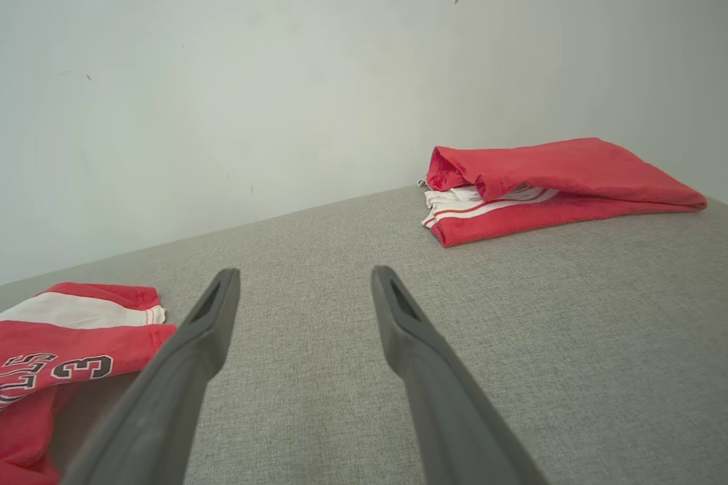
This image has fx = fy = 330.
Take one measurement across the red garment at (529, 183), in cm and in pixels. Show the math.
Actual size ≈ 21.3 cm
Endpoints: (429, 198), (653, 166)
Size in pixels = √((653 - 429)² + (198 - 166)²) = 226 px
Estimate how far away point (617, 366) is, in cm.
17.1
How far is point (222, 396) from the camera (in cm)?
21.3
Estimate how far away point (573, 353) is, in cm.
18.3
